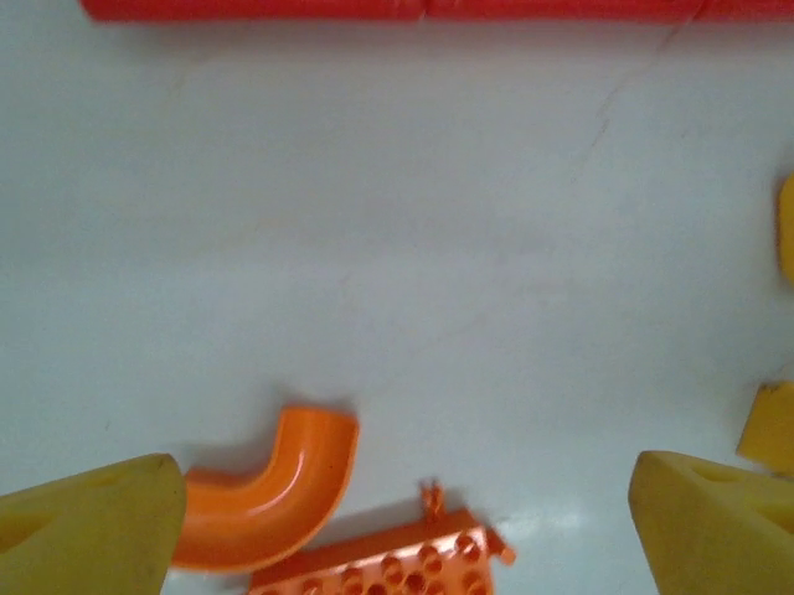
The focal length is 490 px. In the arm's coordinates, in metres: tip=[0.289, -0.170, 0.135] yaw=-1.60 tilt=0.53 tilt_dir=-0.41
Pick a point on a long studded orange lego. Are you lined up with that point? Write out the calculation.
Long studded orange lego: at (385, 564)
Going straight down, the gripper lands at: (345, 390)
Gap right in the picture ≈ 0.013 m
Gap up in the picture ≈ -0.067 m
Picture right, in the arm's axes = (cos(yaw), sin(yaw)) = (cos(-1.60), sin(-1.60)) = (-0.029, -1.000)
Picture up, in the arm's axes = (-sin(yaw), cos(yaw)) = (1.000, -0.029)
Move = gap right × picture right + gap up × picture up = 0.013 × (-0.029, -1.000) + (-0.067) × (1.000, -0.029) = (-0.067, -0.011) m
Target = tip + move = (0.289, -0.170) + (-0.067, -0.011) = (0.222, -0.181) m
Distance to move = √((-0.067)² + (-0.011)²) = 0.068 m
Lined up (within 0.02 m)? 0.068 ≥ 0.02, so no
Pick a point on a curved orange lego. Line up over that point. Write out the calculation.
Curved orange lego: at (268, 495)
Going straight down, the gripper lands at: (345, 390)
Gap right in the picture ≈ -0.032 m
Gap up in the picture ≈ -0.037 m
Picture right, in the arm's axes = (cos(yaw), sin(yaw)) = (cos(-1.60), sin(-1.60)) = (-0.029, -1.000)
Picture up, in the arm's axes = (-sin(yaw), cos(yaw)) = (1.000, -0.029)
Move = gap right × picture right + gap up × picture up = -0.032 × (-0.029, -1.000) + (-0.037) × (1.000, -0.029) = (-0.036, 0.033) m
Target = tip + move = (0.289, -0.170) + (-0.036, 0.033) = (0.253, -0.137) m
Distance to move = √((-0.036)² + 0.033²) = 0.049 m
Lined up already (within 0.02 m)? 0.049 ≥ 0.02, so no
